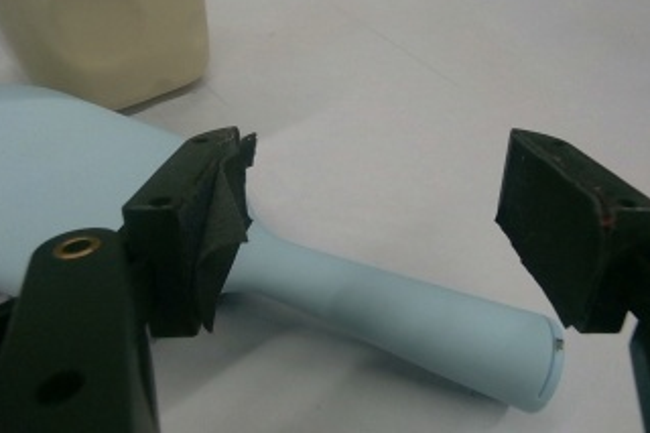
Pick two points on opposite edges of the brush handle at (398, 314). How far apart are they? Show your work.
Physical span ≈ 2.3 cm
Endpoints: (385, 348), (413, 278)
Span in pixels = √((413 − 385)² + (348 − 278)²) = 75 px
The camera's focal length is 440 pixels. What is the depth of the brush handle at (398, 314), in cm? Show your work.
Depth = focal length × physical span / span in pixels = 440 × 2.3 / 75 = 13.5 cm
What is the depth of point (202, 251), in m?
0.084
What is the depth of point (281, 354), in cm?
15.0
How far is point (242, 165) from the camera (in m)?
0.107
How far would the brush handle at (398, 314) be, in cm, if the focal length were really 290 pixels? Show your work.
Depth = focal length × physical span / span in pixels = 290 × 2.3 / 75 = 8.9 cm
